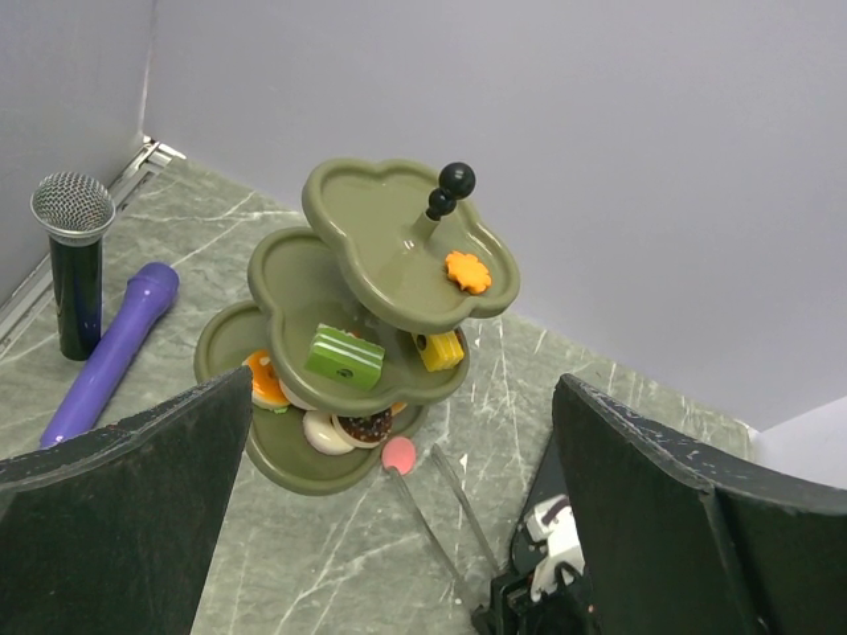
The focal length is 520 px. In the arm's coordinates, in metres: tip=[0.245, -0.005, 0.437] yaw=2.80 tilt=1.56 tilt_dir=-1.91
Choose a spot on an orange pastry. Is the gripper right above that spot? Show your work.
Orange pastry: pixel (466, 270)
Spot straight below the gripper: (189, 611)
Gap right in the picture ≈ 0.123 m
Gap up in the picture ≈ 0.233 m
Picture right, in the arm's axes = (cos(yaw), sin(yaw)) = (cos(2.80), sin(2.80)) = (-0.942, 0.335)
Picture up, in the arm's axes = (-sin(yaw), cos(yaw)) = (-0.335, -0.942)
Move = gap right * picture right + gap up * picture up = 0.123 * (-0.942, 0.335) + 0.233 * (-0.335, -0.942) = (-0.194, -0.178) m
New position = tip + move = (0.245, -0.005) + (-0.194, -0.178) = (0.051, -0.183) m
Distance to move = sqrt((-0.194)^2 + (-0.178)^2) = 0.263 m
Lined up (within 0.02 m)? 0.263 >= 0.02, so no
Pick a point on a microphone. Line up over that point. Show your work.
Microphone: pixel (72, 204)
Spot straight below the gripper: (189, 611)
Gap right in the picture ≈ -0.171 m
Gap up in the picture ≈ 0.211 m
Picture right, in the arm's axes = (cos(yaw), sin(yaw)) = (cos(2.80), sin(2.80)) = (-0.942, 0.335)
Picture up, in the arm's axes = (-sin(yaw), cos(yaw)) = (-0.335, -0.942)
Move = gap right * picture right + gap up * picture up = -0.171 * (-0.942, 0.335) + 0.211 * (-0.335, -0.942) = (0.090, -0.256) m
New position = tip + move = (0.245, -0.005) + (0.090, -0.256) = (0.335, -0.261) m
Distance to move = sqrt(0.090^2 + (-0.256)^2) = 0.271 m
Lined up to begin with (within 0.02 m)? 0.271 >= 0.02, so no
